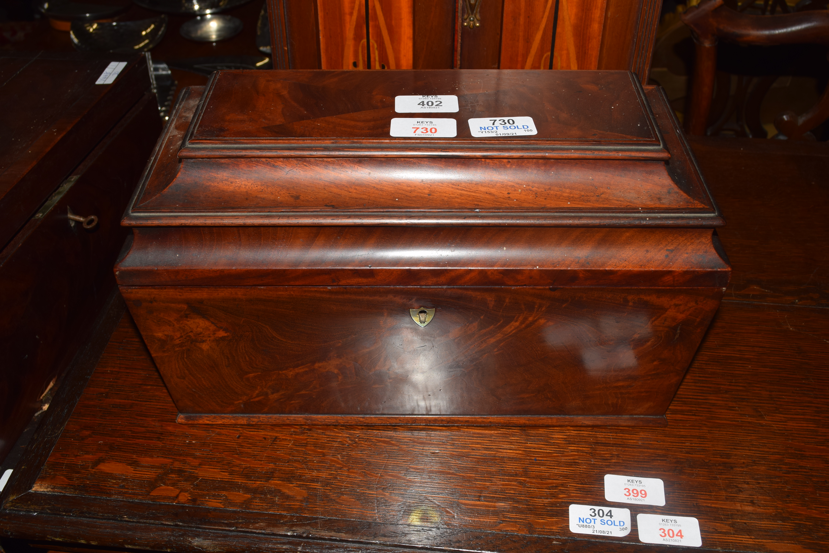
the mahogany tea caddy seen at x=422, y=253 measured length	0.338 m.
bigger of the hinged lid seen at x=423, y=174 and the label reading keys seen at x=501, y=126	The hinged lid.
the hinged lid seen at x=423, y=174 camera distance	0.509 m.
